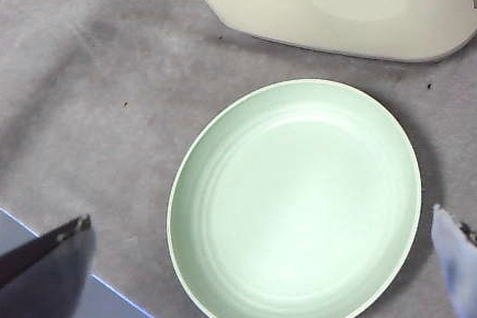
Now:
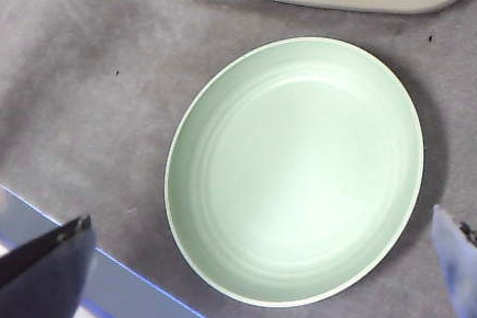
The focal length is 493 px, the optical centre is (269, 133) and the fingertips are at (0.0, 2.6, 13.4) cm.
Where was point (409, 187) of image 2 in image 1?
[407, 227]
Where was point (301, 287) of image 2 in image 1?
out of view
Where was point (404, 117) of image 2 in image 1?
[403, 160]
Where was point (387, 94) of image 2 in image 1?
[387, 137]
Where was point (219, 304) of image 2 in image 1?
out of view
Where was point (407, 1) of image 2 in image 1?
[408, 50]
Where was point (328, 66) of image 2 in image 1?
[331, 107]
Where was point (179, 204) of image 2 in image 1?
[180, 235]
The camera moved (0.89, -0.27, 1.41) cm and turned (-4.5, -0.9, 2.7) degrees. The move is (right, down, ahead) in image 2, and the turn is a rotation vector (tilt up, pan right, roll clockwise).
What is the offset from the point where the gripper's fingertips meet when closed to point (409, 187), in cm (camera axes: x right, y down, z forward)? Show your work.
In image 1: (407, 227)
Lens distortion: small
Corrected for the turn = (407, 227) rotated by (4.5, 0.9, -2.7) degrees = (417, 181)
Shift in x = 417 - 409 = 8 px, too small to triangulate
Estimated depth: about 32.0 cm
Right of the camera = (x - centre x) * depth / focal length = (409 - 269) * 32.0 / 493 = 9.1 cm
Down from the camera = (y - centre y) * depth / focal length = (187 - 133) * 32.0 / 493 = 3.5 cm
Offset = (right, down, depth) - fingertips = (9.1, 3.5, 32.0) - (0.0, 2.6, 13.4) = (9.1, 0.9, 18.6) cm
If I closed now, would that point be between the fingertips? no
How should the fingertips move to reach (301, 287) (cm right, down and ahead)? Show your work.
In image 1: out of view, so can't triangulate
Estimated depth: about 33.2 cm
Right of the camera = (x - centre x) * depth / focal length = (301 - 269) * 33.2 / 493 = 2.2 cm
Down from the camera = (y - centre y) * depth / focal length = (287 - 133) * 33.2 / 493 = 10.4 cm
Offset = (right, down, depth) - fingertips = (2.2, 10.4, 33.2) - (0.0, 2.6, 13.4) = (2.2, 7.8, 19.8) cm
If I closed now, would that point be between the fingertips? no
